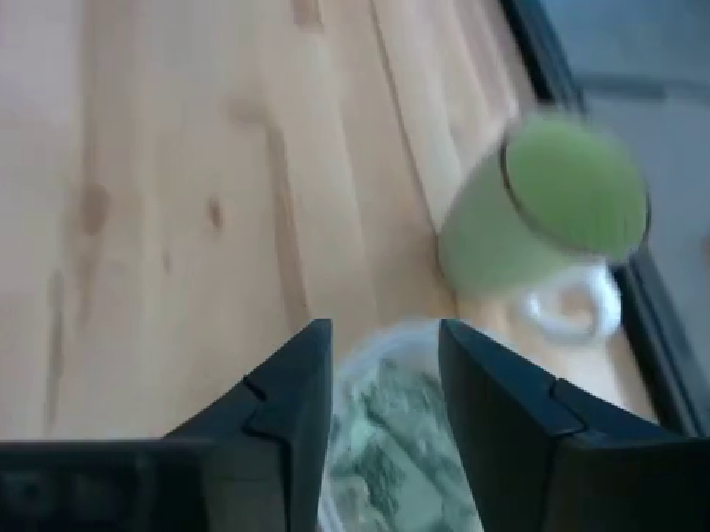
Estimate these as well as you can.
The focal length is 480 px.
The real-world distance between pixel (37, 37) and pixel (500, 392) is approximately 0.356 meters.
The real-world distance between pixel (474, 53) and pixel (335, 185) is approximately 0.202 meters.
The real-world distance between pixel (573, 390) and pixel (601, 58) is approximately 2.364 meters.
The distance between the lens and pixel (573, 390) is 0.074 meters.
The image puts pixel (37, 37) at a depth of 0.300 meters.
The distance from the camera to pixel (275, 427) is 0.062 meters.
Looking at pixel (335, 185) and pixel (500, 392), the one further back is pixel (335, 185).
Pixel (474, 53) sits 0.421 meters from the camera.
